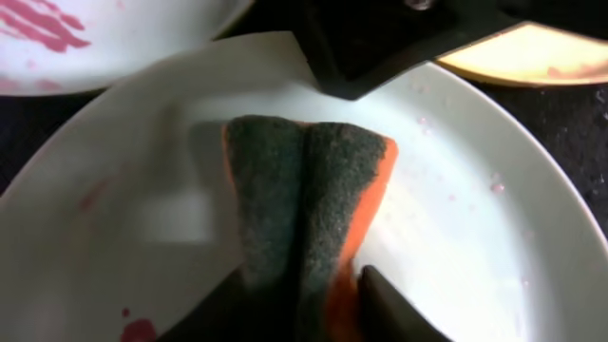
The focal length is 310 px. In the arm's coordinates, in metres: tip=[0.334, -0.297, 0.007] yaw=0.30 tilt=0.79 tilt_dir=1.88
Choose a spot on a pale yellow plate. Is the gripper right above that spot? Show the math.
Pale yellow plate: at (535, 55)
Going straight down, the gripper lands at: (303, 280)
Gap right in the image ≈ 0.090 m
Gap up in the image ≈ 0.083 m
Image right, in the arm's axes = (cos(yaw), sin(yaw)) = (cos(0.30), sin(0.30)) = (0.955, 0.296)
Image up, in the arm's axes = (-sin(yaw), cos(yaw)) = (-0.296, 0.955)
Move = gap right · image right + gap up · image up = 0.090 · (0.955, 0.296) + 0.083 · (-0.296, 0.955) = (0.061, 0.106) m
Target = tip + move = (0.334, -0.297) + (0.061, 0.106) = (0.395, -0.191) m
Distance to move = √(0.061² + 0.106²) = 0.122 m
Lined up (within 0.02 m)? 0.122 ≥ 0.02, so no
